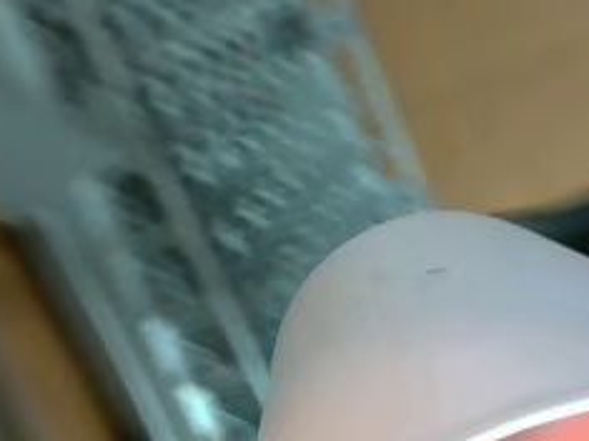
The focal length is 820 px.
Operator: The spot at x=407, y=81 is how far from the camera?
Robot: 912 millimeters
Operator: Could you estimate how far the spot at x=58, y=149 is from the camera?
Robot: 385 millimeters
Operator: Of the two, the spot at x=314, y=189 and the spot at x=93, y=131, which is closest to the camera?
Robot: the spot at x=93, y=131
